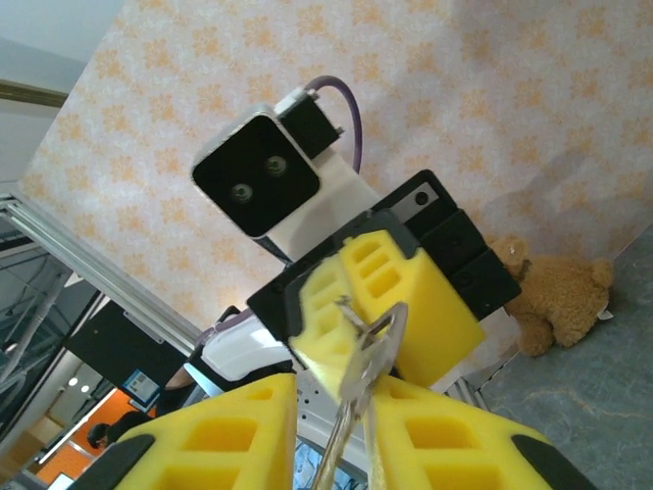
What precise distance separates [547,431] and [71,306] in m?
6.027

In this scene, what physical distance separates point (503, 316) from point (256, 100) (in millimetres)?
615

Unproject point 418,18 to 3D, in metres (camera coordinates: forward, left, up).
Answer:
(0.667, -0.149, 0.375)

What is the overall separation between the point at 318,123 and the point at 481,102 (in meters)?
0.616

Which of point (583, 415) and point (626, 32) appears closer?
point (583, 415)

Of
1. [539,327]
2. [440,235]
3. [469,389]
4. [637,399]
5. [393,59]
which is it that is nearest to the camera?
[440,235]

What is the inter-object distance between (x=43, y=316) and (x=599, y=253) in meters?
6.065

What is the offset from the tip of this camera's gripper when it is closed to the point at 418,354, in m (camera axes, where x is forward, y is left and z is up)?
(0.010, -0.023, 0.006)

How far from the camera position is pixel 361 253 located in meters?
0.145

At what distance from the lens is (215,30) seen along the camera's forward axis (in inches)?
27.24

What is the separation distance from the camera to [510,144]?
2.298 ft

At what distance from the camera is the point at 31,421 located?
506.6 centimetres

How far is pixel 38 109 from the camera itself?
2239 mm

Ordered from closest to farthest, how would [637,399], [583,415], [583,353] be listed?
[637,399]
[583,415]
[583,353]

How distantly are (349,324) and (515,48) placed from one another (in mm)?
723

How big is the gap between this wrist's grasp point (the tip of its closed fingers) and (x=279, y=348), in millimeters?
301

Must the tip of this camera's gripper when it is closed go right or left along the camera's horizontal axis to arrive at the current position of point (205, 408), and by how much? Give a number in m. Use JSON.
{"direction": "left", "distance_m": 0.023}

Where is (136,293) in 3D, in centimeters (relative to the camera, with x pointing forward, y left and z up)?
(79.7, 39.1, -10.4)

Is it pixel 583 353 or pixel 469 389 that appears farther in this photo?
pixel 469 389

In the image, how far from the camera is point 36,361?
532.7cm

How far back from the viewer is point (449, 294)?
118 mm

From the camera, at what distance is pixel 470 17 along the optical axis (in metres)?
0.662

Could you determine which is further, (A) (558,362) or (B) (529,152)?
(B) (529,152)

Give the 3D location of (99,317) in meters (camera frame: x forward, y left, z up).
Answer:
(0.893, 0.521, -0.172)

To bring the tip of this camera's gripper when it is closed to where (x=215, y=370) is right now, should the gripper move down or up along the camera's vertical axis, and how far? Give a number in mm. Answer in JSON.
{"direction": "down", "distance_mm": 113}

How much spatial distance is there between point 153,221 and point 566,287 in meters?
0.729

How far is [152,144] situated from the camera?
74.1cm
